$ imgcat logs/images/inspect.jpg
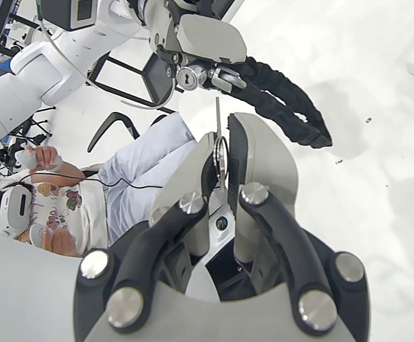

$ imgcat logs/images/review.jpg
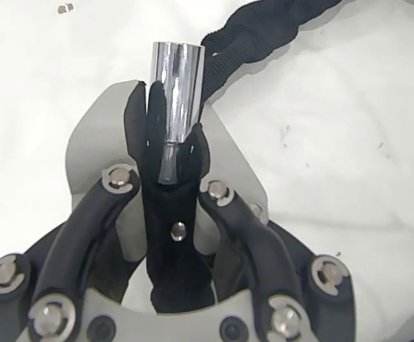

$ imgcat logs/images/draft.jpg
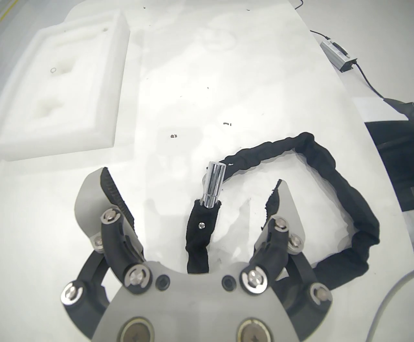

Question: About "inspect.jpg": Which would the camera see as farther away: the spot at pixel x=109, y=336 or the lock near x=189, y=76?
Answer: the lock near x=189, y=76

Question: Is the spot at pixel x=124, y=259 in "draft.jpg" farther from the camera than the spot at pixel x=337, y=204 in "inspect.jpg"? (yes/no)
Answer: no

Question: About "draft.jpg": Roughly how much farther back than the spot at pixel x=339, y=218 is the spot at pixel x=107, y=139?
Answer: about 43 millimetres

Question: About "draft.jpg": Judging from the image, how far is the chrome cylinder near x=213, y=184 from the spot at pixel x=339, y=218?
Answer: about 159 millimetres

